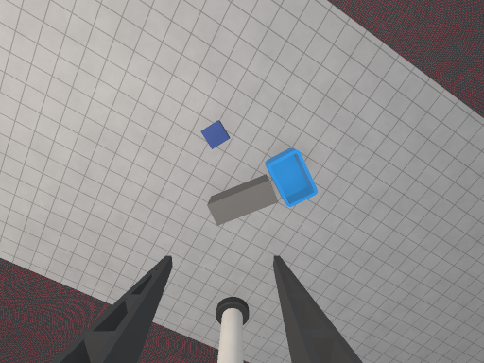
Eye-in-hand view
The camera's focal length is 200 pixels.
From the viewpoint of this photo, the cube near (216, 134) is 39.2 cm away.
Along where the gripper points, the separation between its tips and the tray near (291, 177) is 31.7 cm.
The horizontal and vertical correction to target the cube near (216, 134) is 3.3 cm left and 7.1 cm up.
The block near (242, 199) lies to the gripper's right.
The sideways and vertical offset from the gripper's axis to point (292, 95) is 12.5 cm right and 14.8 cm up.
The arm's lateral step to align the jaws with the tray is 13.3 cm right.
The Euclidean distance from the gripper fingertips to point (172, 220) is 37.7 cm.
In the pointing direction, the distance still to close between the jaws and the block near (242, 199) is 26.2 cm.
